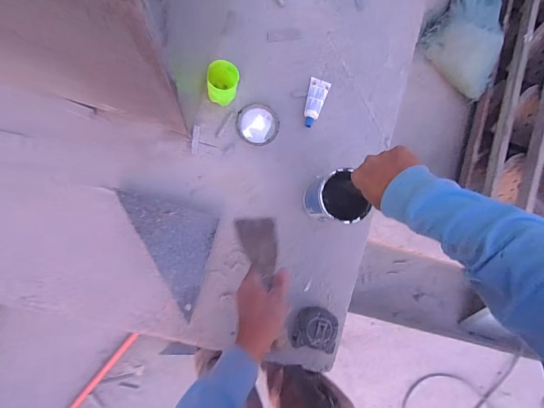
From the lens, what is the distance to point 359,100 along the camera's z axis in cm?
75.1

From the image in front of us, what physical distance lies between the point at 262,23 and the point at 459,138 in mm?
1324

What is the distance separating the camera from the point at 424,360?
4.392 feet

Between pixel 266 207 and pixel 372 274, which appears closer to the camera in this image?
pixel 266 207

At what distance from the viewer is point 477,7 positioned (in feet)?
5.144

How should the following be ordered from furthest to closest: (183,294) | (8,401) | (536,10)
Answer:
(536,10)
(8,401)
(183,294)

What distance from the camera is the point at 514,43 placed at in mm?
1517

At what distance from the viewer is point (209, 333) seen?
2.202ft

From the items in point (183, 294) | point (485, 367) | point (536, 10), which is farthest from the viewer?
point (536, 10)

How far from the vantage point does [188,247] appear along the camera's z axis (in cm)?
65.2

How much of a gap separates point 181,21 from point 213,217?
0.388m

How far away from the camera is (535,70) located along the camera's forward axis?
1.396 metres

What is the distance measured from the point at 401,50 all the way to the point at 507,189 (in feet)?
3.340

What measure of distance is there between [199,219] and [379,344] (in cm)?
101.8

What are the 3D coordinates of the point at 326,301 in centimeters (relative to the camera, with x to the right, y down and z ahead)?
(11.5, 20.8, 70.7)

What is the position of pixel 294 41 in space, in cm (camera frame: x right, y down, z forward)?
(4.9, -35.7, 73.1)

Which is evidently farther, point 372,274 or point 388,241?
point 372,274

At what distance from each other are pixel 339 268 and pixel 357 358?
0.778 metres

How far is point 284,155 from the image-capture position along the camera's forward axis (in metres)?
0.705

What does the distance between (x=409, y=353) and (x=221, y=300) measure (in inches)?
40.08

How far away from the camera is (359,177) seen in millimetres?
466

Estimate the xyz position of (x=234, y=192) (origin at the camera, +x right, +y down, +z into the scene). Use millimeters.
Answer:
(-78, -23, 686)
